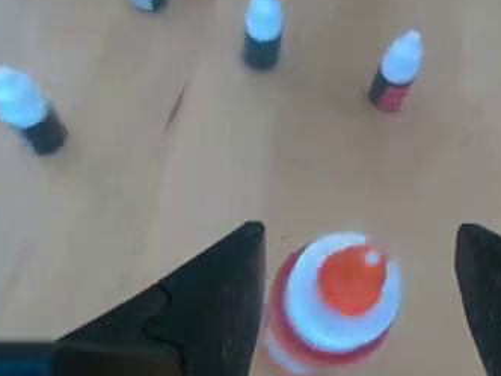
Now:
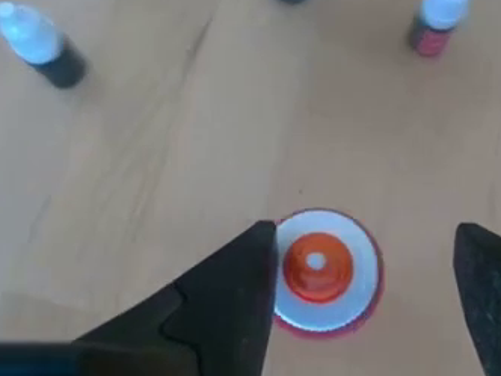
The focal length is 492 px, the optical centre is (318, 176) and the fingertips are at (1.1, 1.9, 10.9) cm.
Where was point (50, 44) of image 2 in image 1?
[38, 108]
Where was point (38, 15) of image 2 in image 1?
[29, 81]
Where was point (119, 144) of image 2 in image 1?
[101, 201]
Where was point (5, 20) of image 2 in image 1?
out of view
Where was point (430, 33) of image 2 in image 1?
[391, 89]
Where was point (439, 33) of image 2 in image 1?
[399, 89]
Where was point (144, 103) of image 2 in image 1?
[124, 164]
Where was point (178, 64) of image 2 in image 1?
[157, 127]
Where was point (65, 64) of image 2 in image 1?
[47, 129]
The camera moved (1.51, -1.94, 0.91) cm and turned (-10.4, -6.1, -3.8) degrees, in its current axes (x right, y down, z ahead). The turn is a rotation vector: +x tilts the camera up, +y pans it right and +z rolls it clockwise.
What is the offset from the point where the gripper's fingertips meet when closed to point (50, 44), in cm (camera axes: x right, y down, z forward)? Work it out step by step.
In image 1: (38, 108)
Lens distortion: small
With the camera's turn undone = (38, 108) rotated by (10.4, 6.1, 3.8) degrees = (101, 3)
Shift in x = 101 - 50 = 51 px
Pixels from centre = 101 - 318 = -217 px
Depth = (focal length * move right - pixels from centre * move ahead) / shift = (492 * 1.51 - (-217) * 0.91) / 51 = (742.92 - (-197.47)) / 51 = 940.39 / 51 = 18.4 cm
Right of the camera = (x - centre x) * depth / focal length = (50 - 318) * 18.4 / 492 = -10.0 cm
Down from the camera = (y - centre y) * depth / focal length = (44 - 176) * 18.4 / 492 = -4.9 cm
From the fingertips = (right, down, depth) - fingertips = (-10.0, -4.9, 18.4) - (1.1, 1.9, 10.9) = (-11.1, -6.8, 7.5) cm
Between the fingers? no
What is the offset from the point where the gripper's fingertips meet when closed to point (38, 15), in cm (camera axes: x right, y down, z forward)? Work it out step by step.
In image 1: (29, 81)
Lens distortion: small
With the camera's turn undone = (29, 81) rotated by (10.4, 6.1, 3.8) degrees = (92, -26)
Shift in x = 92 - 38 = 54 px
Pixels from centre = 92 - 318 = -226 px
Depth = (focal length * move right - pixels from centre * move ahead) / shift = (492 * 1.51 - (-226) * 0.91) / 54 = (742.92 - (-205.66)) / 54 = 948.58 / 54 = 17.6 cm
Right of the camera = (x - centre x) * depth / focal length = (38 - 318) * 17.6 / 492 = -10.0 cm
Down from the camera = (y - centre y) * depth / focal length = (15 - 176) * 17.6 / 492 = -5.8 cm
From the fingertips = (right, down, depth) - fingertips = (-10.0, -5.8, 17.6) - (1.1, 1.9, 10.9) = (-11.1, -7.7, 6.7) cm
Between the fingers? no
